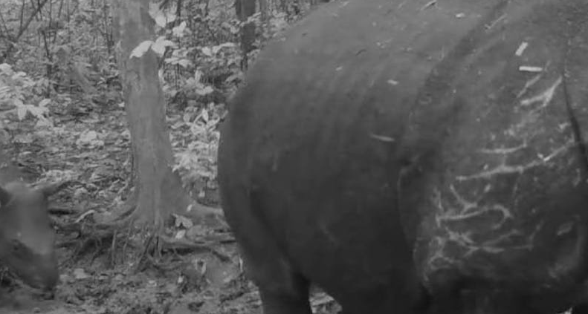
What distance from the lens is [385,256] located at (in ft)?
15.0

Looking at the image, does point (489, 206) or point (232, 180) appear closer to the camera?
point (489, 206)

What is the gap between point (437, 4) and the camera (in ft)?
15.2

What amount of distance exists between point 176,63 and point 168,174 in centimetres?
237

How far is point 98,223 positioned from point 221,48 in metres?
2.08

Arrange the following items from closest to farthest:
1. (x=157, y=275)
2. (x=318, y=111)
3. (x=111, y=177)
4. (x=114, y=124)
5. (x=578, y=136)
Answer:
(x=578, y=136)
(x=318, y=111)
(x=157, y=275)
(x=111, y=177)
(x=114, y=124)

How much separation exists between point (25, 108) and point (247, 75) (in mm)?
4925

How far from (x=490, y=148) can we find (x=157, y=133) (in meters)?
5.11

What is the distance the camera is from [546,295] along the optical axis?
13.1ft

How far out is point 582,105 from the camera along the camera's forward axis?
3.70 meters

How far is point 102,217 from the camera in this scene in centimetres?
921

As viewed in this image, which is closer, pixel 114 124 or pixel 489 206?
pixel 489 206

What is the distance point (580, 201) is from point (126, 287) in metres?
5.26

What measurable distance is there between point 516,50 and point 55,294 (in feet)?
17.7

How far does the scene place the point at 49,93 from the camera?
44.1ft

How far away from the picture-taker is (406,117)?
168 inches

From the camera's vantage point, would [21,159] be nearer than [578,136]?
No

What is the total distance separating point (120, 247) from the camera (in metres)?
8.84

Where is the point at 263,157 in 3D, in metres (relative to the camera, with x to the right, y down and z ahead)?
(-0.13, 0.00, 5.07)

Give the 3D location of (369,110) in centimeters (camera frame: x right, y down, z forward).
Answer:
(30, -18, 447)

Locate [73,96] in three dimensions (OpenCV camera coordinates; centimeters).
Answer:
(-262, -72, 1369)

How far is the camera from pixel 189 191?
29.3ft

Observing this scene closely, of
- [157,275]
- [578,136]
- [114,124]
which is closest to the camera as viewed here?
[578,136]
